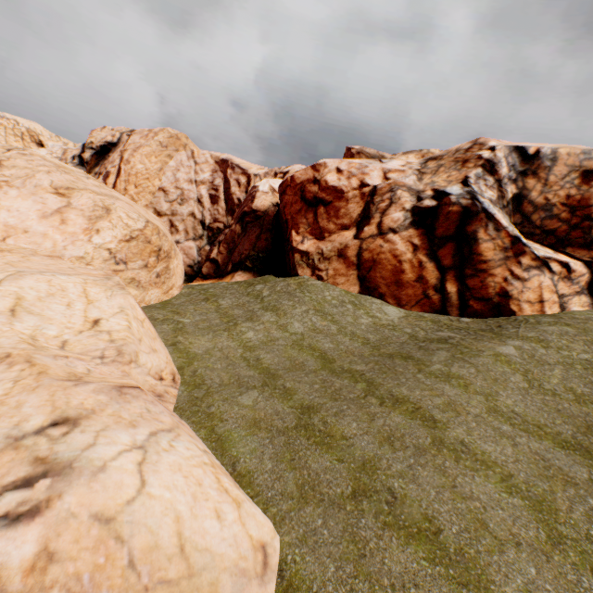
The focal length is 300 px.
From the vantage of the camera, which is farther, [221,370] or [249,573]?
[221,370]

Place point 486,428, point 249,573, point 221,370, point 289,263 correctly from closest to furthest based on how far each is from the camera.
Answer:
1. point 249,573
2. point 486,428
3. point 221,370
4. point 289,263

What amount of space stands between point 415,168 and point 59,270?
26518 millimetres

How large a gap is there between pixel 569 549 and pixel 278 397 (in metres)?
8.67

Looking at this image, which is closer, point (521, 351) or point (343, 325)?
point (521, 351)

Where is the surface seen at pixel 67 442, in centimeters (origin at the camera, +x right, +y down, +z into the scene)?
(-431, 275, 558)

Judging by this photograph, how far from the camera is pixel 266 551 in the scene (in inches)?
240

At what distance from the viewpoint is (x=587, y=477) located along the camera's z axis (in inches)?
320

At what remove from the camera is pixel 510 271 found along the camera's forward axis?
19750mm

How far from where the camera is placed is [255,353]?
1558cm

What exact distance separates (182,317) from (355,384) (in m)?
12.2

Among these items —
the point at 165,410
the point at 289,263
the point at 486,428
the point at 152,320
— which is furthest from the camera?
the point at 289,263

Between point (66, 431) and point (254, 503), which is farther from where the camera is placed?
point (254, 503)

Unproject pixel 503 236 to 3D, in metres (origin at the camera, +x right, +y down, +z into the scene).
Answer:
(13.78, -3.98, 19.73)

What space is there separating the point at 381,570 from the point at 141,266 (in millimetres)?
20761

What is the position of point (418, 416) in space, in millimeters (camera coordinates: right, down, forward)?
(4209, 4145, 10242)

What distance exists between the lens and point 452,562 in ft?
19.6

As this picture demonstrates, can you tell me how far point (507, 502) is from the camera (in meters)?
7.34

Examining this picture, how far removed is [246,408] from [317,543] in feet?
17.6

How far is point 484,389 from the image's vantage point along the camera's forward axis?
11.9m

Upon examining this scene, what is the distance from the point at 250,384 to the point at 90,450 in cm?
752

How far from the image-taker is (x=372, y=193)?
2455cm

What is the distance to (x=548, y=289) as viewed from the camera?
1938cm
